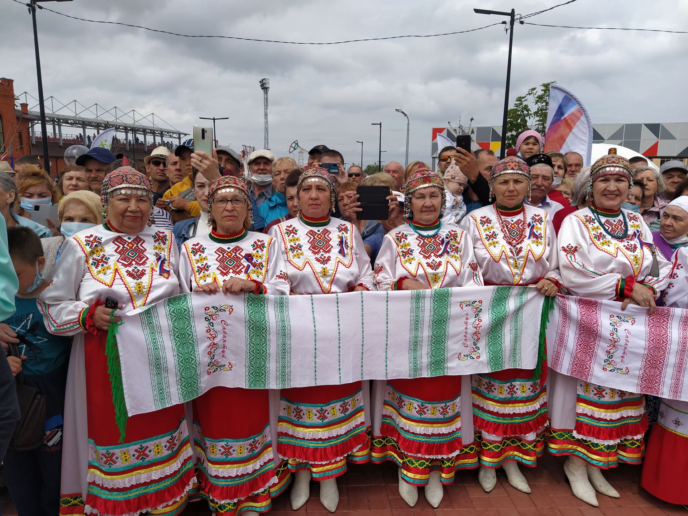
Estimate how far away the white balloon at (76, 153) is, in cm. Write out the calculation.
Edge pixels: (65, 164), (85, 146)
Physical size ≈ 36.4 cm
Size in pixels = √((85 - 65)² + (164 - 146)²) = 27 px
Focal length ≈ 440 px
Depth = focal length × physical size / size in pixels = 440 × 36.4 / 27 = 593.2 cm
